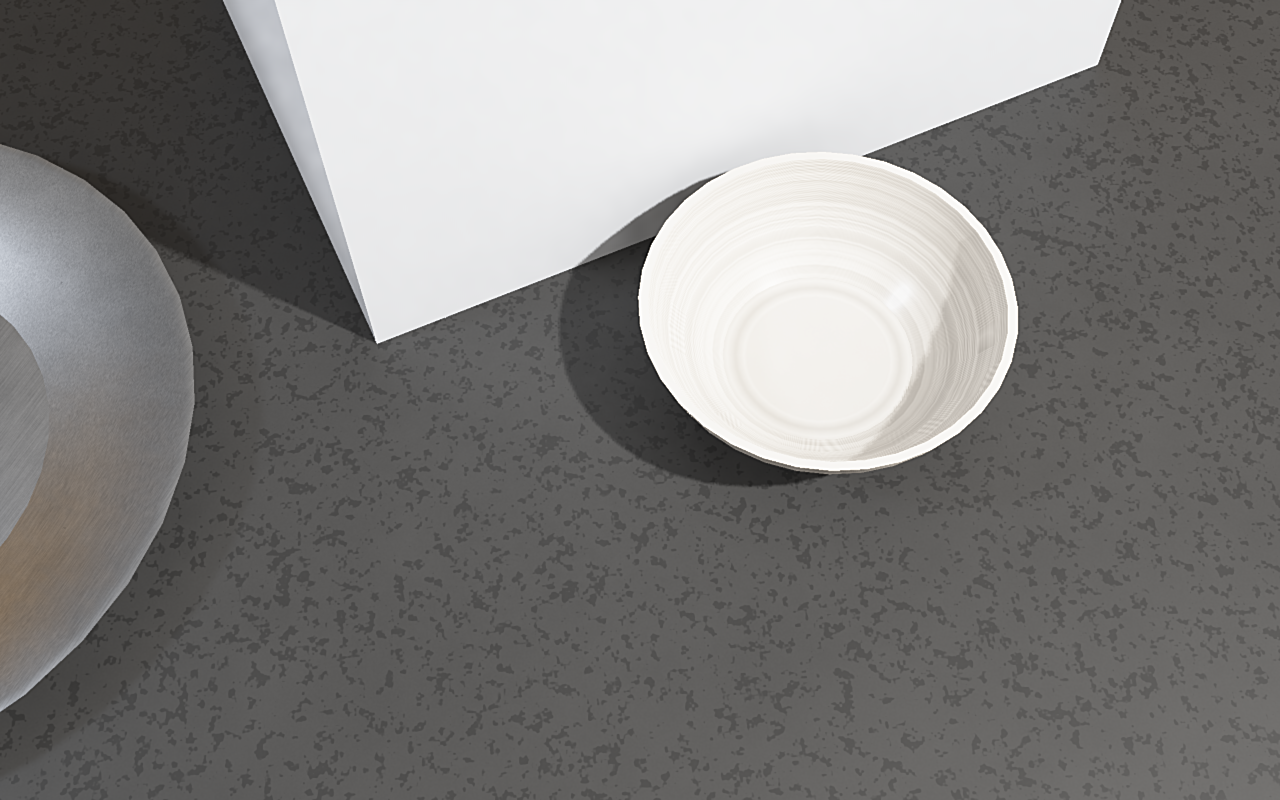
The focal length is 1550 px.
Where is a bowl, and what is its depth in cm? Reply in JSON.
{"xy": [828, 312], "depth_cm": 54.8}
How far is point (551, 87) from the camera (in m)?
0.476
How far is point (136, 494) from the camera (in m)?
0.500
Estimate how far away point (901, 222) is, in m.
0.542
